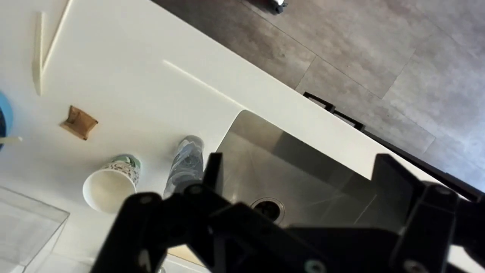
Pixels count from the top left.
Find the true width of the brown packet at column 79, row 123. In centimeters, please.
4.8

